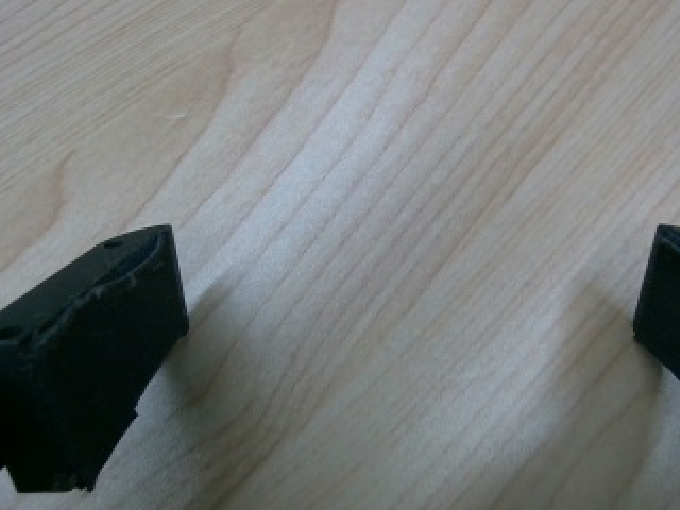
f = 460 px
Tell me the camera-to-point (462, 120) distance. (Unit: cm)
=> About 11.3 centimeters.
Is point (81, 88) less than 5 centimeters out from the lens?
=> Nope.
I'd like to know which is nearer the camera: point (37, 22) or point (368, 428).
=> Point (368, 428).
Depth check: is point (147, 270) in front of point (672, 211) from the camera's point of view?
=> Yep.
